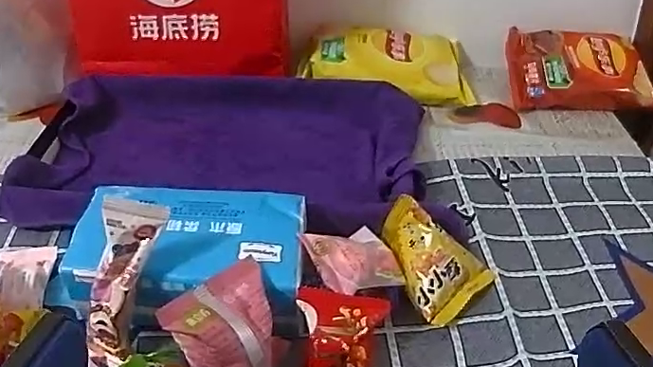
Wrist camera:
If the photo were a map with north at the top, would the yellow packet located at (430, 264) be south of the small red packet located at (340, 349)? no
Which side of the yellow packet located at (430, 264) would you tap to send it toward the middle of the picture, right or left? right
